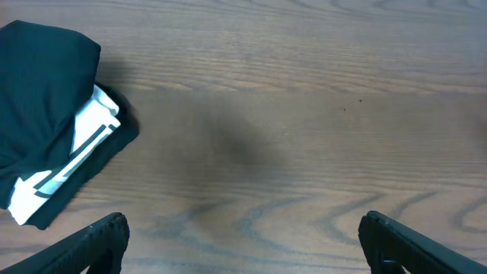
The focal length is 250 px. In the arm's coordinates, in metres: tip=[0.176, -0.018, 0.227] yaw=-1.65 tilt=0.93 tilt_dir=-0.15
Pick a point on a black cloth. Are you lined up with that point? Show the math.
Black cloth: at (49, 55)
Where the gripper would land if lowered straight down: (225, 250)
Gap right in the image: about -0.199 m
Gap up in the image: about 0.182 m
Image right, in the arm's axes = (cos(yaw), sin(yaw)) = (cos(-1.65), sin(-1.65)) = (-0.079, -0.997)
Image up, in the arm's axes = (-sin(yaw), cos(yaw)) = (0.997, -0.079)
Move = gap right * image right + gap up * image up = -0.199 * (-0.079, -0.997) + 0.182 * (0.997, -0.079) = (0.197, 0.184) m
New position = tip + move = (0.176, -0.018) + (0.197, 0.184) = (0.373, 0.166) m
Distance to move = sqrt(0.197^2 + 0.184^2) = 0.270 m
Lined up (within 0.02 m)? 0.270 >= 0.02, so no
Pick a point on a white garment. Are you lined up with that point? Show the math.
White garment: at (97, 122)
Where the gripper would land if lowered straight down: (225, 250)
Gap right in the image: about -0.154 m
Gap up in the image: about 0.127 m
Image right, in the arm's axes = (cos(yaw), sin(yaw)) = (cos(-1.65), sin(-1.65)) = (-0.079, -0.997)
Image up, in the arm's axes = (-sin(yaw), cos(yaw)) = (0.997, -0.079)
Move = gap right * image right + gap up * image up = -0.154 * (-0.079, -0.997) + 0.127 * (0.997, -0.079) = (0.139, 0.144) m
New position = tip + move = (0.176, -0.018) + (0.139, 0.144) = (0.315, 0.126) m
Distance to move = sqrt(0.139^2 + 0.144^2) = 0.200 m
Lined up (within 0.02 m)? 0.200 >= 0.02, so no
